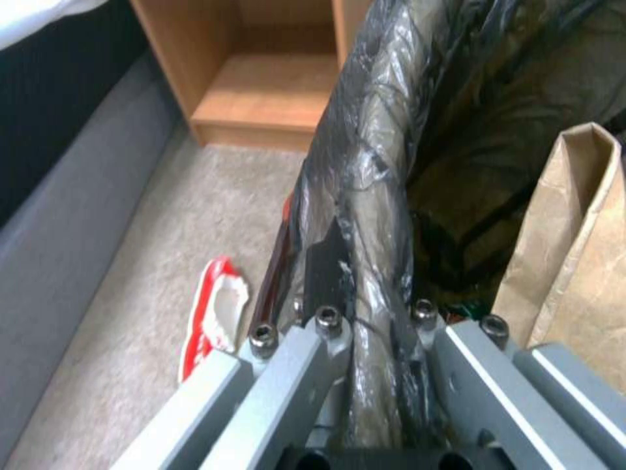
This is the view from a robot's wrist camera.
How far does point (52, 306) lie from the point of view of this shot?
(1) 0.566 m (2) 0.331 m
(1) 0.566 m
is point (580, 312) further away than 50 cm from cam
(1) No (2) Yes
(1) No
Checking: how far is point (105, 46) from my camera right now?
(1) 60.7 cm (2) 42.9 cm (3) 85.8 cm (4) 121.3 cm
(1) 60.7 cm
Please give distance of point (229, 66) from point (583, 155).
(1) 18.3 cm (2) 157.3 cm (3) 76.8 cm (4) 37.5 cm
(3) 76.8 cm
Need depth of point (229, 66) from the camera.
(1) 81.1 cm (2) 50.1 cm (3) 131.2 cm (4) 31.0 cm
(1) 81.1 cm
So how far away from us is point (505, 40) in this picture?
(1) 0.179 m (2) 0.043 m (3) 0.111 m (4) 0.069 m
(1) 0.179 m
